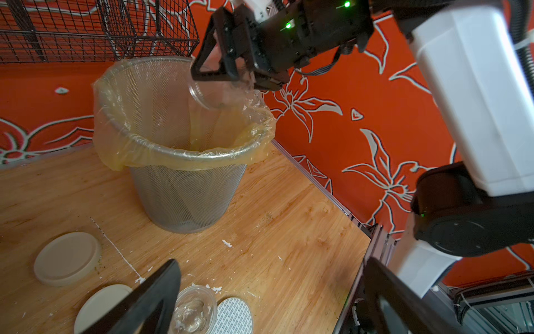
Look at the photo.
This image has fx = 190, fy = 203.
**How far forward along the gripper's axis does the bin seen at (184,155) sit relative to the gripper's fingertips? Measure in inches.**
6.1 in.

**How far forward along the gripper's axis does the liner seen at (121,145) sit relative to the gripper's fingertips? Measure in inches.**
6.0 in.

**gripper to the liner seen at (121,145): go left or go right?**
Left.

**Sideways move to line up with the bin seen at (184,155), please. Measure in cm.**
Left 10.9 cm.

